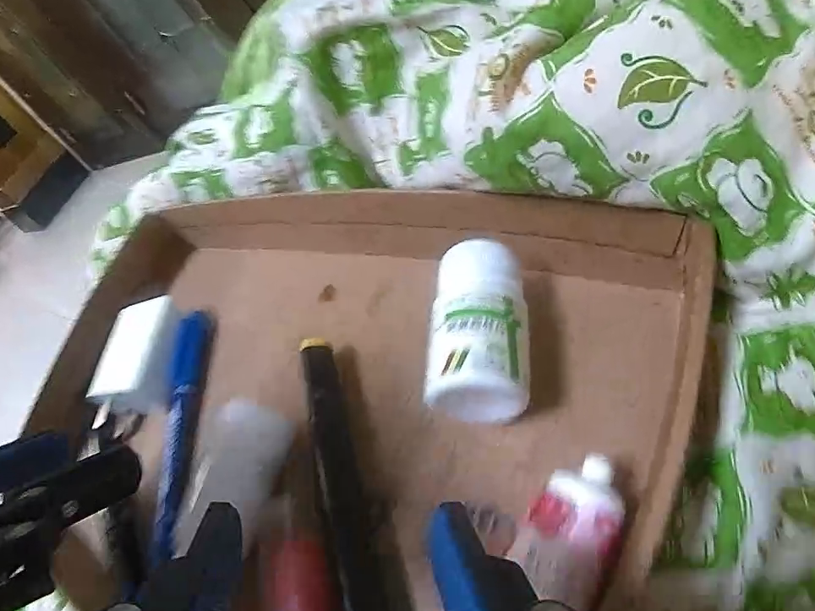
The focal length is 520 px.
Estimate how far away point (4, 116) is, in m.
2.006
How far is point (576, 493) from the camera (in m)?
0.137
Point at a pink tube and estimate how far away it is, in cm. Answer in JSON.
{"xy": [580, 521], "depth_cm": 13.3}
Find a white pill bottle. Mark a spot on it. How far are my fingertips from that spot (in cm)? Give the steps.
Where the fingertips would meet: at (344, 525), depth ≈ 12.9 cm
White pill bottle: at (478, 335), depth ≈ 16.5 cm
Forward = object depth - fingertip depth = 16.5 - 12.9 = 3.6 cm
Right of the fingertips ≈ 4.4 cm
Down from the fingertips ≈ -5.1 cm
Distance = sqrt(forward^2 + right^2 + down^2) = sqrt(3.6^2 + 4.4^2 + (-5.1)^2) = 7.6 cm
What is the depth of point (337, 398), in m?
0.214
